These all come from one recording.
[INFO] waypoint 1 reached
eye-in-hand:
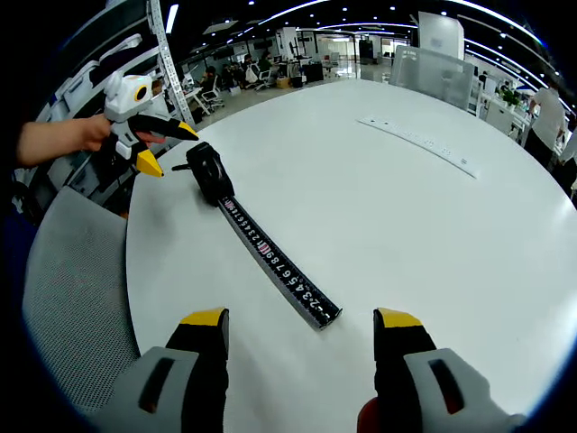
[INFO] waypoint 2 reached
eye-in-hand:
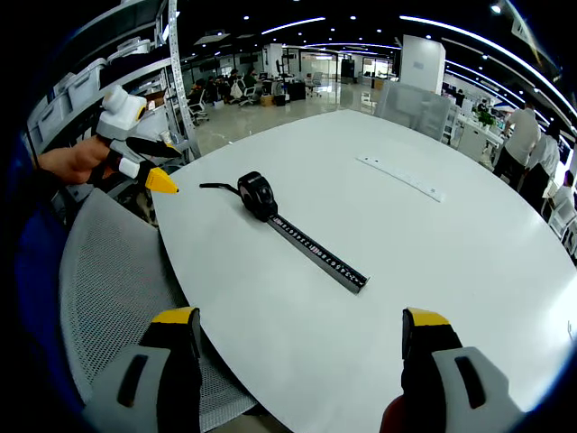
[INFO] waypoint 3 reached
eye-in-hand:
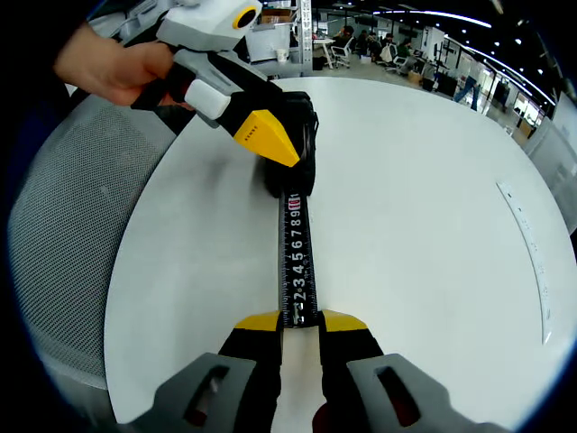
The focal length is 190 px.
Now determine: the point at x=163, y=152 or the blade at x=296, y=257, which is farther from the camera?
The point at x=163, y=152.

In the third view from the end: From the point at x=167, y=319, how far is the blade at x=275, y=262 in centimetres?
16 cm.

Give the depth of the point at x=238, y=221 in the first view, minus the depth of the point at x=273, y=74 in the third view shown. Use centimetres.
-53 cm.

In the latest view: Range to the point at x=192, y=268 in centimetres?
15 cm.

